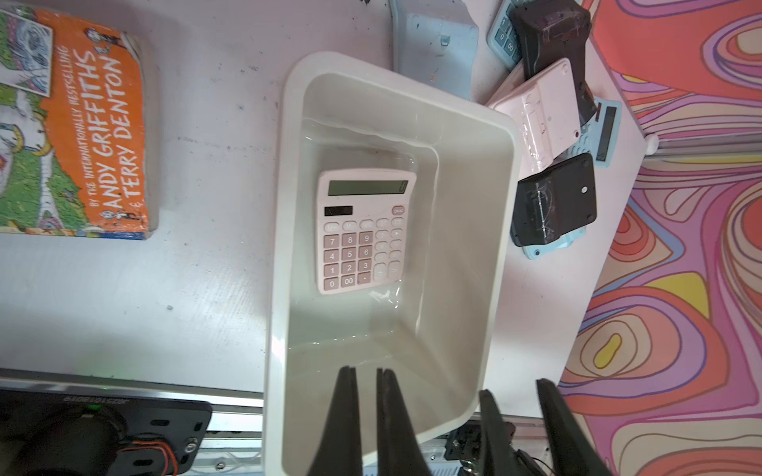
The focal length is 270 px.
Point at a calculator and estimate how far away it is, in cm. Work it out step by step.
Location: (363, 197)
Opposite edges: (366, 168), (366, 287)
Apparent size = 287 - 168 = 119 px
Actual size ~ 14.2 cm
Depth = focal length * actual size / apparent size = 270 * 14.2 / 119 = 32.2 cm
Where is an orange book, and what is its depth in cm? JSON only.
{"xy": [75, 137], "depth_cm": 17.8}
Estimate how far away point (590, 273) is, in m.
0.65
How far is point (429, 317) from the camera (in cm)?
35.1
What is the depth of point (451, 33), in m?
0.32
